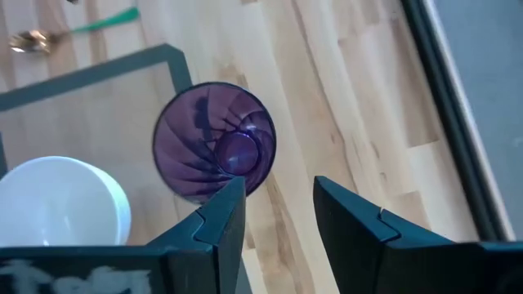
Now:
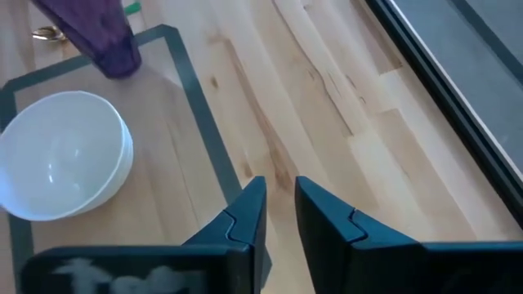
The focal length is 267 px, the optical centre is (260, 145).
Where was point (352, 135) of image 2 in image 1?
hidden
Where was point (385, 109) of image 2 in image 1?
[406, 190]
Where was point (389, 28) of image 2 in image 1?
[434, 87]
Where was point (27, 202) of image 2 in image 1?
hidden
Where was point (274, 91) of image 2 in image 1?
[288, 152]
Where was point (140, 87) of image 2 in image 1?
[139, 127]
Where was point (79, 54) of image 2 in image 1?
[68, 71]
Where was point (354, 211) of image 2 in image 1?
on the gripper
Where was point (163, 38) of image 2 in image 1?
[165, 64]
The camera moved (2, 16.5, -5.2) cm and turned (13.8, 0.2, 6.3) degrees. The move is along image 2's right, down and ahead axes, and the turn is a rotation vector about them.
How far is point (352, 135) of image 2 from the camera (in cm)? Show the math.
Match in image 1: hidden, so can't triangulate
Estimated depth ≈ 35.8 cm
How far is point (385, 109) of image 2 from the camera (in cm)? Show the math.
Match in image 1: (406, 190)
Lens distortion: small
Without the rotation = (406, 190) rotated by (-13.8, -0.2, -6.3) degrees = (422, 242)
Disparity in y = 242 - 109 = 133 px
Pixels from centre = 242 - 145 = 97 px
Depth = (focal length · move down - pixels from centre · move ahead) / disparity = (267 · 16.5 - 97 · (-5.2)) / 133 = (4405.5 - (-504.4)) / 133 = 4909.9 / 133 = 36.9 cm
